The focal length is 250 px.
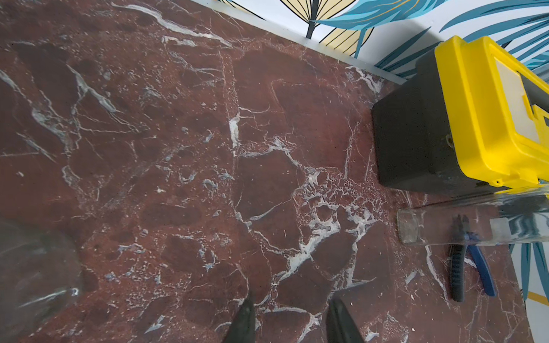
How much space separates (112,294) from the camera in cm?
22.4

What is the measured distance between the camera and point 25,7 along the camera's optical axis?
248 millimetres

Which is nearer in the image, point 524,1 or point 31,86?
point 31,86

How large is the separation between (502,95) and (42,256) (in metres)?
0.463

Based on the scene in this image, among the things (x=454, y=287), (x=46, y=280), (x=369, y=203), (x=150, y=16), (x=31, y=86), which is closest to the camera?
(x=46, y=280)

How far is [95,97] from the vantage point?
25.5cm

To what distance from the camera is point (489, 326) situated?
17.37 inches

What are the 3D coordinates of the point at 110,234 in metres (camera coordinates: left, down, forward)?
(0.143, 0.052, 0.233)

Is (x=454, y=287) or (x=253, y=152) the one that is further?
(x=454, y=287)

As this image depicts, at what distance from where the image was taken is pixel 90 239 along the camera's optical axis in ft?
0.744

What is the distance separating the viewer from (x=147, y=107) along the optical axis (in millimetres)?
273

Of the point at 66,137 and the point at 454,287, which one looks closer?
the point at 66,137

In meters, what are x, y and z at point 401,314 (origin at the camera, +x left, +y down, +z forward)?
(-0.185, 0.193, 0.356)

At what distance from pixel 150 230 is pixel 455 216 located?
36.3cm

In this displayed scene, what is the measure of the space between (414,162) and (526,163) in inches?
4.68

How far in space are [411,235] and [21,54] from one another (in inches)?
19.49

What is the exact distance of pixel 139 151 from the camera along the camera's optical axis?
10.22 inches

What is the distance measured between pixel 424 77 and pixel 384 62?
196mm

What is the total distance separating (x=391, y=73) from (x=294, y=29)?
243 millimetres

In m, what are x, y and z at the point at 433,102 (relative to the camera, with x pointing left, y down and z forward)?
(-0.209, -0.085, 0.315)

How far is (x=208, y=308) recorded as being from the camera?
0.252 meters

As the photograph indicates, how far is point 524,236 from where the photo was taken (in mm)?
261

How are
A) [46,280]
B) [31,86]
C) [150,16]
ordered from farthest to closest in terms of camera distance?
1. [150,16]
2. [31,86]
3. [46,280]
